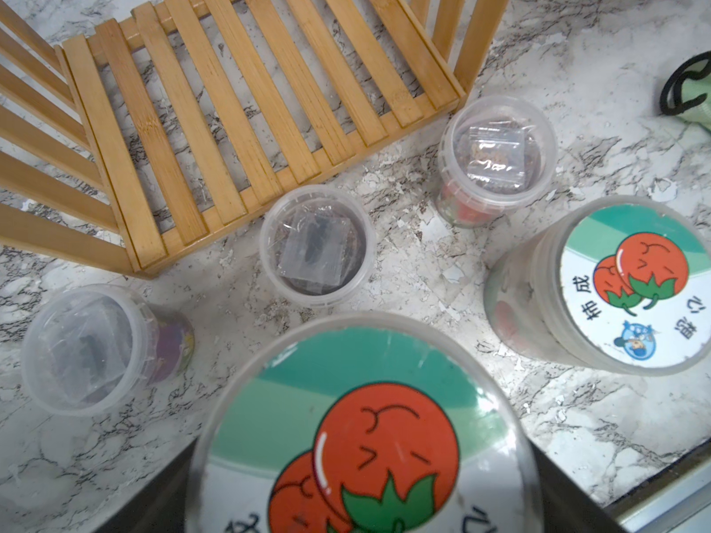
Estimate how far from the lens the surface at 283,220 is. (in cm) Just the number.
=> 18
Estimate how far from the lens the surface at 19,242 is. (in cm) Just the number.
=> 15
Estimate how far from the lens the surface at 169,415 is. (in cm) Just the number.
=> 22
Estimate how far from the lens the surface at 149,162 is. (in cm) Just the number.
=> 24
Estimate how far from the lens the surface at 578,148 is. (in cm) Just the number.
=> 25
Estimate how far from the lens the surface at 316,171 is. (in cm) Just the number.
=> 23
